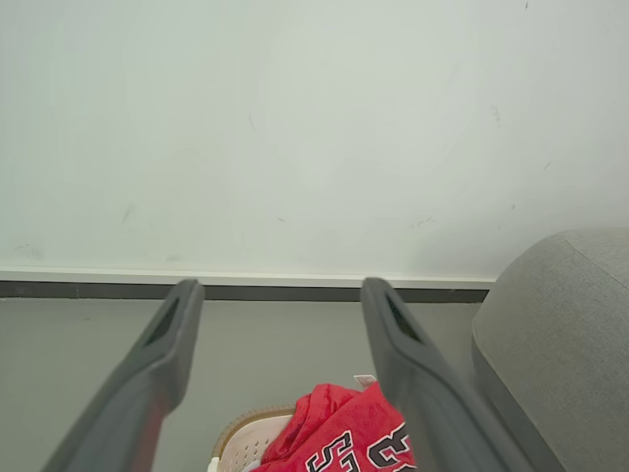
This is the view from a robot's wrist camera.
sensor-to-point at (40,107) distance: 558 millimeters
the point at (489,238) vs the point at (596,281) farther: The point at (489,238)
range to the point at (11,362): 585 millimeters
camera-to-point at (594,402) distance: 491 millimeters
